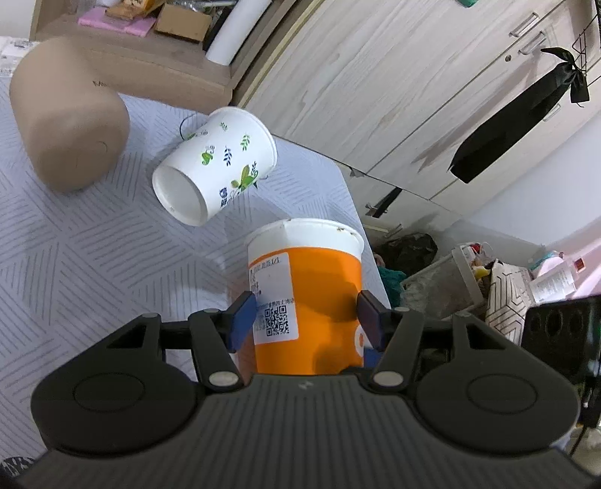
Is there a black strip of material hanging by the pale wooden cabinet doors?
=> Yes, a knotted black one
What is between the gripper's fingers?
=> An orange container with a white rim
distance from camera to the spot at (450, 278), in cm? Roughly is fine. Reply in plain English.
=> The distance from the camera to the spot at (450, 278) comes out to 80 cm.
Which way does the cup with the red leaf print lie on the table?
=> The leaf print is green and blue, not red; the cup lies on its side.
